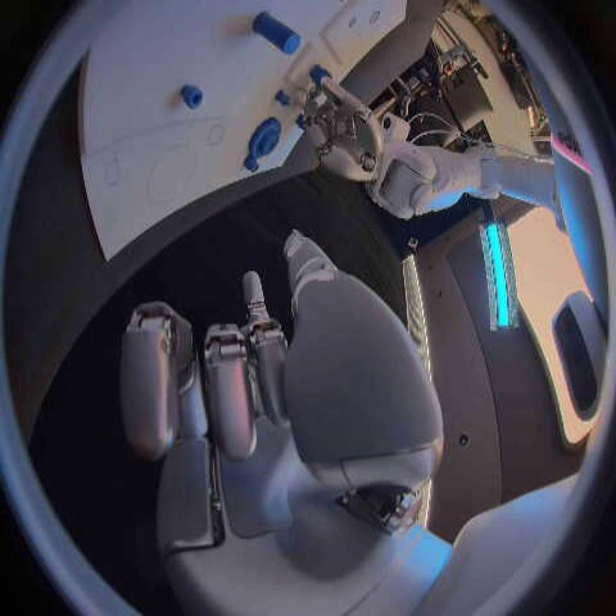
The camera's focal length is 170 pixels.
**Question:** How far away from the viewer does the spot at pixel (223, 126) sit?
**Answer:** 146 mm

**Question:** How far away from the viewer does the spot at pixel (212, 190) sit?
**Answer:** 229 mm

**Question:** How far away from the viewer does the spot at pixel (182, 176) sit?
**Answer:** 152 mm

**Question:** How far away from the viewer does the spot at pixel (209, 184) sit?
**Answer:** 212 mm

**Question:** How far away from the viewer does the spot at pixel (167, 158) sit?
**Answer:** 114 mm

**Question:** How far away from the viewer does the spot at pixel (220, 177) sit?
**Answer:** 222 mm

